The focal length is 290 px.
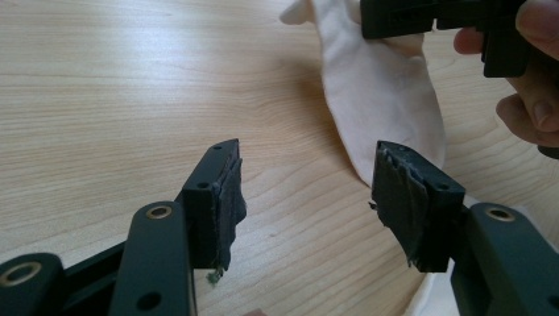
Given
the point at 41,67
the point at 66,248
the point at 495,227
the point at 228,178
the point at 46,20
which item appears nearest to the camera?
the point at 495,227

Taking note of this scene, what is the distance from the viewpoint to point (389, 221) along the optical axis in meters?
0.092

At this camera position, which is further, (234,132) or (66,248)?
(234,132)

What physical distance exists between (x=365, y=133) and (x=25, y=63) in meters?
0.197

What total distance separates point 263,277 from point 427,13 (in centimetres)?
15.9

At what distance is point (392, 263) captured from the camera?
0.501 feet

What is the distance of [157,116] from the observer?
0.515 feet

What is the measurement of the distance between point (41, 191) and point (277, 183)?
105 mm

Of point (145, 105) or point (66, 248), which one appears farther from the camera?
point (145, 105)

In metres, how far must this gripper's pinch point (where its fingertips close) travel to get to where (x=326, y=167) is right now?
0.069

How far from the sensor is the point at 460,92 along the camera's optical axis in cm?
33.0

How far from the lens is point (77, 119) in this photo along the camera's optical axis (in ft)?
0.456

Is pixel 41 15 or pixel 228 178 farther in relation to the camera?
pixel 41 15

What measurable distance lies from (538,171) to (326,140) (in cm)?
23.8

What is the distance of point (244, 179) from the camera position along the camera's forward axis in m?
0.152

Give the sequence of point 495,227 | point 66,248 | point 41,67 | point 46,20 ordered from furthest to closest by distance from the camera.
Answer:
point 46,20 → point 41,67 → point 66,248 → point 495,227

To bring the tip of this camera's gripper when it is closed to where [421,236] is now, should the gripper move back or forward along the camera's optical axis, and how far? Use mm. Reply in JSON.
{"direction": "back", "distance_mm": 38}

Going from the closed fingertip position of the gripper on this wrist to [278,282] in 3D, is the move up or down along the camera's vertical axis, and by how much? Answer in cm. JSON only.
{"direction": "down", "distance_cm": 4.9}

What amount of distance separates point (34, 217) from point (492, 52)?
0.215m

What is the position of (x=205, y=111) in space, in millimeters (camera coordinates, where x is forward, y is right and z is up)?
(172, -44, 28)

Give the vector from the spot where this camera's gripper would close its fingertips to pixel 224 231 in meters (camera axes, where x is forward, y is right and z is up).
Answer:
(-0.031, -0.026, -0.014)

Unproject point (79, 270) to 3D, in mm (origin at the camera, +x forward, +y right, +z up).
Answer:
(60, -42, -24)

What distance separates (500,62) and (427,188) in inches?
4.53

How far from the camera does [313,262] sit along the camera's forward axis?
137 millimetres

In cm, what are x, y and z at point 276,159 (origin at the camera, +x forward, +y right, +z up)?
(16.9, -0.1, -0.1)

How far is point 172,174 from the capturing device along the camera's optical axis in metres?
0.139

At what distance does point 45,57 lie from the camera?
155 mm
